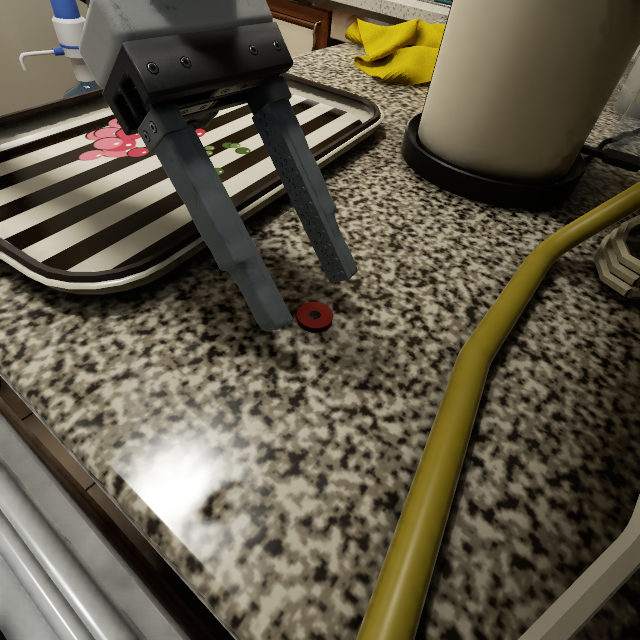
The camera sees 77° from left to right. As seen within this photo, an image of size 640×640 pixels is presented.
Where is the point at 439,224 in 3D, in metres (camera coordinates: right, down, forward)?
(0.097, -0.077, 0.326)

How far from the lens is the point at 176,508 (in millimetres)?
164

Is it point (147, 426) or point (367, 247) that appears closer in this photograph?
point (147, 426)

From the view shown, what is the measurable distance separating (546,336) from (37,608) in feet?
0.925

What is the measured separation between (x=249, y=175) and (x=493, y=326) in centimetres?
23.4

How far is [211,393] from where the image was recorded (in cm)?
20.2

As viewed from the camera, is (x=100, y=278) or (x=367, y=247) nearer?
(x=100, y=278)

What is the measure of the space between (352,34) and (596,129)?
16.30 inches

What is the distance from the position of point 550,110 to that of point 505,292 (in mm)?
163

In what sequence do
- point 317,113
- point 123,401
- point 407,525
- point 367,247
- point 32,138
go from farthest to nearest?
1. point 317,113
2. point 32,138
3. point 367,247
4. point 123,401
5. point 407,525

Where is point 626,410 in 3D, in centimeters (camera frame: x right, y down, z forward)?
(16.6, 4.9, 21.7)

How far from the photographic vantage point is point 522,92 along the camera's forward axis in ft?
0.982

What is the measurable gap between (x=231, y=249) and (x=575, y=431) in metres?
0.194

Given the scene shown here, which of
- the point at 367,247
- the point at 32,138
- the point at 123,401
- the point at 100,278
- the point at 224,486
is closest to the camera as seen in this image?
the point at 224,486

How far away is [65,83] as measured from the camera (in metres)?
1.757

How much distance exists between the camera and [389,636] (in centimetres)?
12.6

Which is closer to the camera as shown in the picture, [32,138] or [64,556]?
[64,556]

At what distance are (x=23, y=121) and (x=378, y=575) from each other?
44.3cm

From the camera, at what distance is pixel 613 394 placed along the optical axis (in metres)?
0.224

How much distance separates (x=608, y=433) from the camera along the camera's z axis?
20.6cm

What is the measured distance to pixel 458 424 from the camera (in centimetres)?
18.0

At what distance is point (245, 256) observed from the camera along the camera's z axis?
0.188 m

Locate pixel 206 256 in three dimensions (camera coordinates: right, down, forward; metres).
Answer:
(-0.077, -0.043, 0.273)
